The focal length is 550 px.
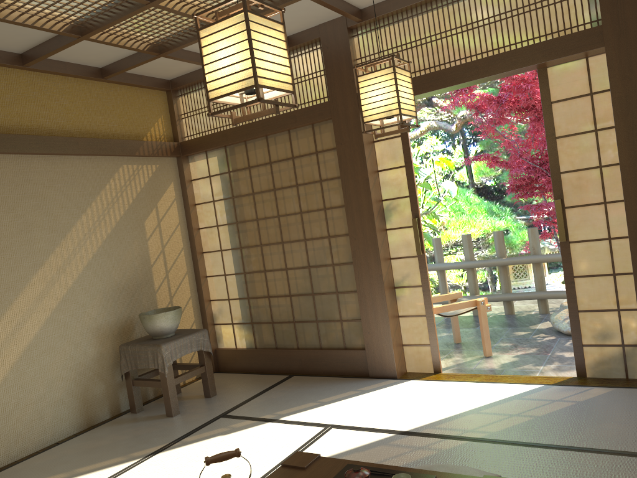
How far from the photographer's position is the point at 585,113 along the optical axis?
380 cm

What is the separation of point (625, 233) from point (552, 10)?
159 centimetres

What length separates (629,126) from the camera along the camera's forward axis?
350cm

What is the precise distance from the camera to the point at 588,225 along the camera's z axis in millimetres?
3870

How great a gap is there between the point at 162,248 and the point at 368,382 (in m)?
2.34

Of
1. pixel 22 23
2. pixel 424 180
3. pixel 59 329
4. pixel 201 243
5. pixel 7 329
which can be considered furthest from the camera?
pixel 424 180

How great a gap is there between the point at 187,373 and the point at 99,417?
81 cm

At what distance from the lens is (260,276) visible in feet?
17.4

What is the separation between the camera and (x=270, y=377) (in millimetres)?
5134

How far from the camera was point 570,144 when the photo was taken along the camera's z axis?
3868 millimetres

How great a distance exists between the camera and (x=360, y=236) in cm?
460

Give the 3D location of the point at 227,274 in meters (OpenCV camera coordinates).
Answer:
(-0.91, 0.36, 5.53)

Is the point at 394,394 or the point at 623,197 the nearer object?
the point at 623,197

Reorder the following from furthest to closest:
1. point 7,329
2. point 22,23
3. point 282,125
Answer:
point 282,125 → point 7,329 → point 22,23

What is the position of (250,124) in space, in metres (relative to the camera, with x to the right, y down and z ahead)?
(-0.63, -1.05, 5.07)

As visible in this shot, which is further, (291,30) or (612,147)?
(291,30)

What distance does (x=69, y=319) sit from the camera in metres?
4.45

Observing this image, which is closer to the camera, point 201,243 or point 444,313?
point 444,313

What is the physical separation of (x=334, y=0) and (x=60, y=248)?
113 inches

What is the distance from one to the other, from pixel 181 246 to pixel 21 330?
176 cm

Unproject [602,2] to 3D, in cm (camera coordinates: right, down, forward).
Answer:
(180, -150, 350)

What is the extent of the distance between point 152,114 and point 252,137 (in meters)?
1.11

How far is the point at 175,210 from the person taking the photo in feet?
18.1
